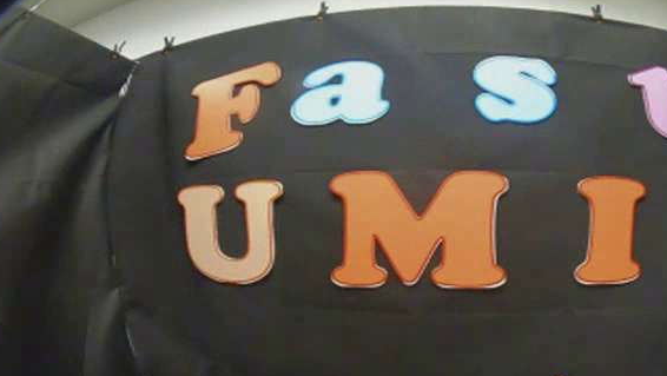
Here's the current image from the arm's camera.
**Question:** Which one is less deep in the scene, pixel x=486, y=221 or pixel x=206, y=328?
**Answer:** Pixel x=486, y=221

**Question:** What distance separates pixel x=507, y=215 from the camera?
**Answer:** 74.3cm

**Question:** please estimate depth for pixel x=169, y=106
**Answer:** 108.7cm

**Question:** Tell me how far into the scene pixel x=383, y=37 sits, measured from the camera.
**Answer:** 91.3cm

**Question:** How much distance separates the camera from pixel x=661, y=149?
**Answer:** 66.3cm

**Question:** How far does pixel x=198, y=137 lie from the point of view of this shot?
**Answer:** 101.8cm

